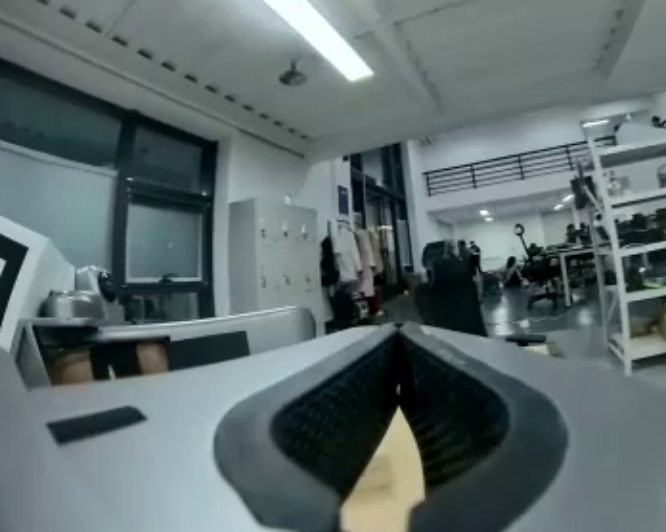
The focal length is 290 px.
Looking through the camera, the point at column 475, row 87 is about 224.2cm away.
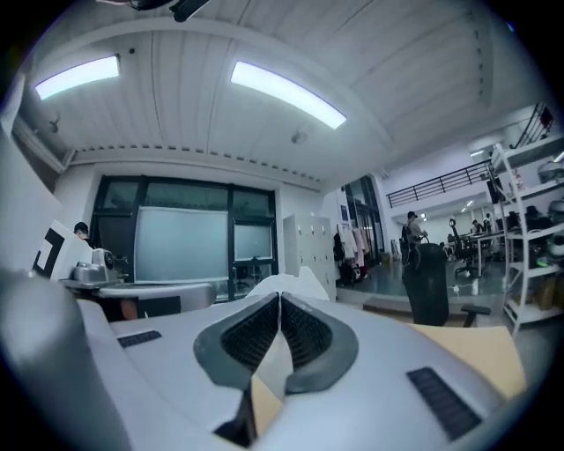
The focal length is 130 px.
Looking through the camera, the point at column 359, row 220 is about 441.5cm away.
